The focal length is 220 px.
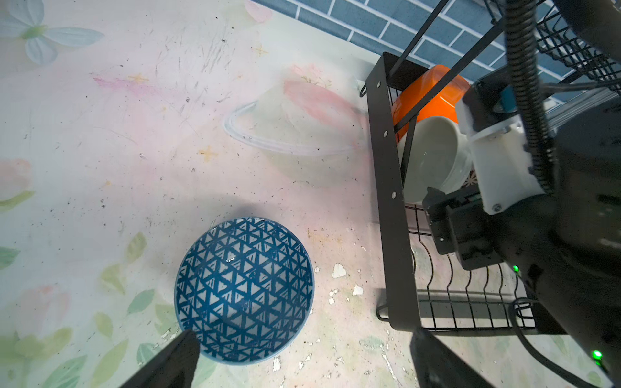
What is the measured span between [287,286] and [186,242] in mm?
126

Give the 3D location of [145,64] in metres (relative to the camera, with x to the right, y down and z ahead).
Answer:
(-0.222, -0.189, 0.306)

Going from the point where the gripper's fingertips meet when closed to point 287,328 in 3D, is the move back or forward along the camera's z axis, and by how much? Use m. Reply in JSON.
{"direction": "forward", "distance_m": 0.096}

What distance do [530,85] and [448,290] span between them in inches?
12.66

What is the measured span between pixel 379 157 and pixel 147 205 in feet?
1.04

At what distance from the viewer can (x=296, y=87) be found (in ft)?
1.24

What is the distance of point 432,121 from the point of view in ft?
0.91

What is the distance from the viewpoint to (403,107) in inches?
14.19

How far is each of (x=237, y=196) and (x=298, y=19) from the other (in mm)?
414

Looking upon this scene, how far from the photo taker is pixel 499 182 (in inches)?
5.67

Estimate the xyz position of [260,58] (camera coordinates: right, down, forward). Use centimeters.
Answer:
(-7.4, -24.2, 37.6)

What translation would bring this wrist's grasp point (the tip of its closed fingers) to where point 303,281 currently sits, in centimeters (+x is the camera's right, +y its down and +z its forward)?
(0.0, 1.6, 11.4)

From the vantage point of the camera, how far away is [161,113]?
291 millimetres

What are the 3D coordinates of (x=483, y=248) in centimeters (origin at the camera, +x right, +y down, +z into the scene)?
(13.7, 2.9, 16.5)

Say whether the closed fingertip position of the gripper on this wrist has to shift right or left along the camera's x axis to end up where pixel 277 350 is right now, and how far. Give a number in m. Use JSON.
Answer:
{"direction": "left", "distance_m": 0.020}

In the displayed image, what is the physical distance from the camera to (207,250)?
20.9cm

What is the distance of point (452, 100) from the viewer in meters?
0.32

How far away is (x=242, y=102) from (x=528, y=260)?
1.168ft

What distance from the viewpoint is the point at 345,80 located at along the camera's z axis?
1.397 ft

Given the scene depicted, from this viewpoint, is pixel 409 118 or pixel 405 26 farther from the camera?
pixel 405 26

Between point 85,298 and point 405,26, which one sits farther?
point 405,26

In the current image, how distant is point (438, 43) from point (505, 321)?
1.744ft

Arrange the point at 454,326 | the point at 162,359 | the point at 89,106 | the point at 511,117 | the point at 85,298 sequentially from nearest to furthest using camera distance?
the point at 162,359
the point at 511,117
the point at 85,298
the point at 89,106
the point at 454,326

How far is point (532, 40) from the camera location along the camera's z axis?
0.264ft

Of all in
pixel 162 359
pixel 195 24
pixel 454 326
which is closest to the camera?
pixel 162 359

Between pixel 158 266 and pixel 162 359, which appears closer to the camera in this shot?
pixel 162 359

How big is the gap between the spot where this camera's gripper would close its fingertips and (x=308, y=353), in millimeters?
190
